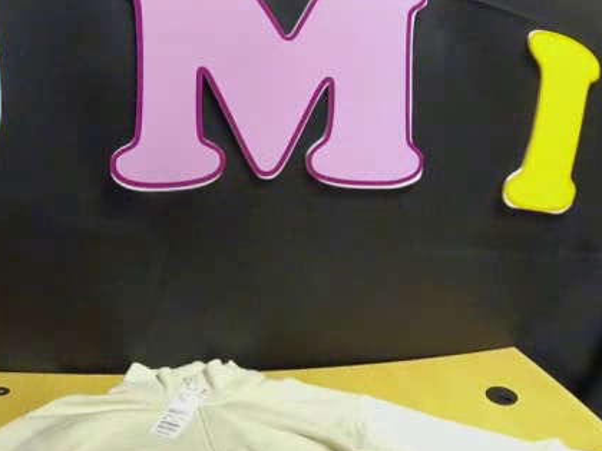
Measured from the camera, the farther of the spot at pixel x=30, y=288 and the spot at pixel x=486, y=407 is the spot at pixel x=486, y=407.
Measured from the camera, the farther of the spot at pixel x=476, y=172 and the cream long-sleeved garment located at x=146, y=445 is the spot at pixel x=476, y=172.
Measured from the camera, the farther of the spot at pixel x=128, y=229 and the spot at pixel x=37, y=16 is the spot at pixel x=128, y=229.
Measured from the camera, the farther of the spot at pixel x=412, y=405 and the spot at pixel x=221, y=179 is the spot at pixel x=412, y=405.
From the spot at pixel x=37, y=16 to the cream long-sleeved garment located at x=146, y=445 it is twenty-two inches.
distance from the spot at pixel x=128, y=229 to the spot at pixel x=221, y=179 is roughly five inches
